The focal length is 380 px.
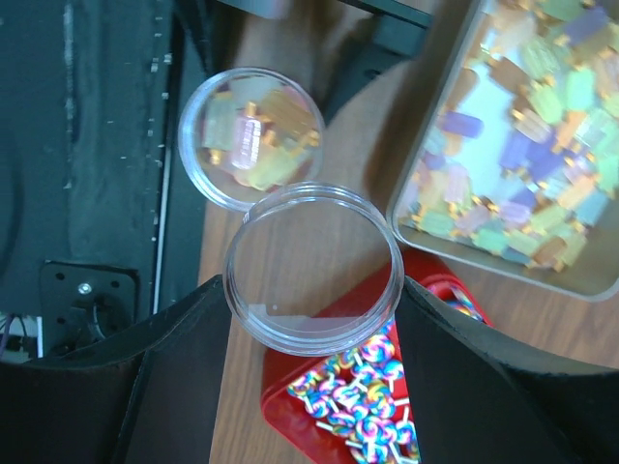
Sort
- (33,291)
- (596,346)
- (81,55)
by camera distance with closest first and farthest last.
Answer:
1. (81,55)
2. (33,291)
3. (596,346)

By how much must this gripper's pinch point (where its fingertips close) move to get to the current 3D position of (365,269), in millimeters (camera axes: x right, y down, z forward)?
(41, 8, 167)

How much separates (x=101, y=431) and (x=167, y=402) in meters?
0.02

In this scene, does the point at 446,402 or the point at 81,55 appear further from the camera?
the point at 81,55

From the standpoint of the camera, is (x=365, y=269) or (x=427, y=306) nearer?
(x=427, y=306)

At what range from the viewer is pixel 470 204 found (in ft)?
0.96

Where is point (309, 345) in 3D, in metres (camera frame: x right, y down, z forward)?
(-0.003, 0.042, 0.148)

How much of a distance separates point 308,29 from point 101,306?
0.26m

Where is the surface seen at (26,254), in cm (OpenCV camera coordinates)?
(-22.0, 1.3, 28.4)

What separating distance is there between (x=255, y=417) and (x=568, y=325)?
1.013ft

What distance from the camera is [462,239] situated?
30.0cm

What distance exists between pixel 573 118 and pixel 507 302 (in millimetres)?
159

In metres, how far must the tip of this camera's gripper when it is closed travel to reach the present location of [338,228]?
0.16

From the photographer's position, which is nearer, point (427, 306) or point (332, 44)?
point (427, 306)

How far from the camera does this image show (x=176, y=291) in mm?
318

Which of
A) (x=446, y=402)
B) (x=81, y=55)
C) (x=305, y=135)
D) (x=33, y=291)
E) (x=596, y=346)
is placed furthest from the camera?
(x=596, y=346)

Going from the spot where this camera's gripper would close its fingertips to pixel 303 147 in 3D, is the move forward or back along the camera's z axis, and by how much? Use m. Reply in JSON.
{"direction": "forward", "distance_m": 0.072}

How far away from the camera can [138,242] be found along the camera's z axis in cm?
29.1

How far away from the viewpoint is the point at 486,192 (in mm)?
293

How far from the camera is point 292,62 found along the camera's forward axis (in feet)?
0.84

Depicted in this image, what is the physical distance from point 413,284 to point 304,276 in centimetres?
18.6

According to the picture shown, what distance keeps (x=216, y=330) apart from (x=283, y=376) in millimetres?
183

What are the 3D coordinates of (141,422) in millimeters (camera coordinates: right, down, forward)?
(-33, 35, 71)

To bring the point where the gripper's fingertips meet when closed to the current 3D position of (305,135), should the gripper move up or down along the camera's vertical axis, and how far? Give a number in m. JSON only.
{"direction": "up", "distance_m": 0.077}

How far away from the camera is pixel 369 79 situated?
20.7 centimetres

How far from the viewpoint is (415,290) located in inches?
5.05

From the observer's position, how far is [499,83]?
0.875 feet
